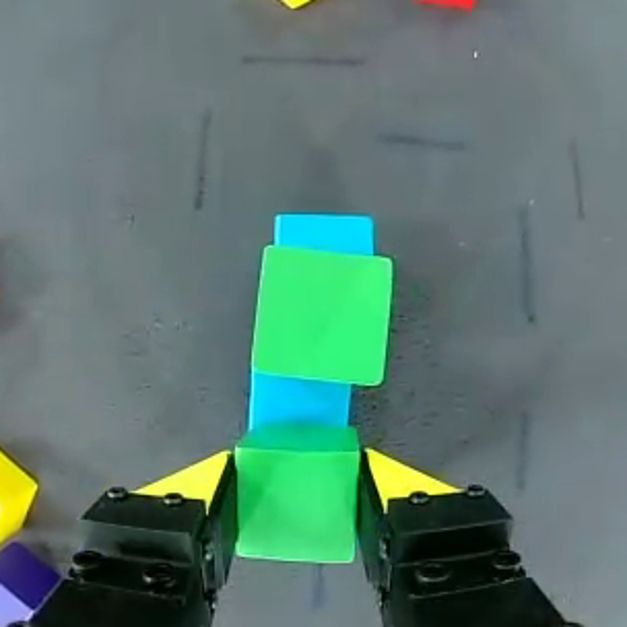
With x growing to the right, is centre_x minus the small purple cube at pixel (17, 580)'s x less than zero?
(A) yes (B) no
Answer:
B
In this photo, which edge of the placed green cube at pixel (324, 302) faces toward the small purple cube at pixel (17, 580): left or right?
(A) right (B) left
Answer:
B
